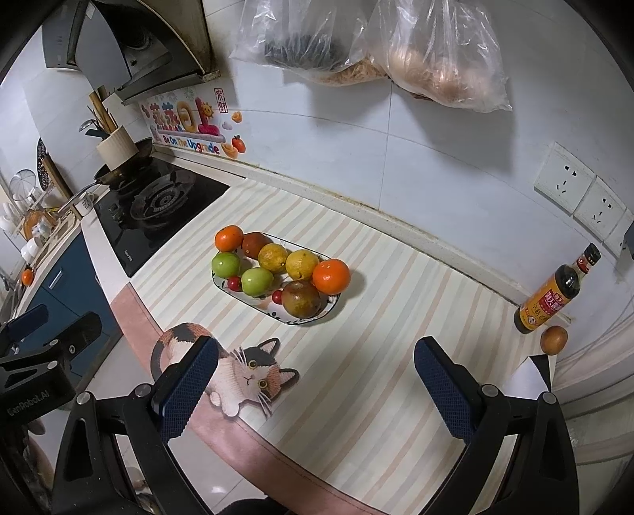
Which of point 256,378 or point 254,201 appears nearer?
point 256,378

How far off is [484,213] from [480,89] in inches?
9.76

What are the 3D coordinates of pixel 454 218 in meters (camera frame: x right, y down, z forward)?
(0.265, -0.098, 0.408)

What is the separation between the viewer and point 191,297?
0.478 metres

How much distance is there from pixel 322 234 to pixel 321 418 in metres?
0.380

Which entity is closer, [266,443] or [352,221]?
[266,443]

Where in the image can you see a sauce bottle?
(557, 290)

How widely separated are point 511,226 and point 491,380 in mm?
282

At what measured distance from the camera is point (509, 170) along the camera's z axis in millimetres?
269

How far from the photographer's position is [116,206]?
0.685m

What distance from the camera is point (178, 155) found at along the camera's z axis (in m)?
0.887

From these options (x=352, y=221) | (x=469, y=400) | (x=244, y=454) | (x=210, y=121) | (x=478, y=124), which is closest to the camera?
(x=469, y=400)

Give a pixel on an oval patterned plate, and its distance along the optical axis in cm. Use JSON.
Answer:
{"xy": [295, 320], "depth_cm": 41.6}

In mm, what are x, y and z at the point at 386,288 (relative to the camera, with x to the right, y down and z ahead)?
(137, 38, 462)

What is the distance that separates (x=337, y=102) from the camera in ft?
1.226

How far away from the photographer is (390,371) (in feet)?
1.216

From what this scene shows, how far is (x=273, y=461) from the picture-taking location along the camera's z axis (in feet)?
0.963

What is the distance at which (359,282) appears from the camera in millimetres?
475

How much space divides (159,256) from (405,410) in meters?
0.654
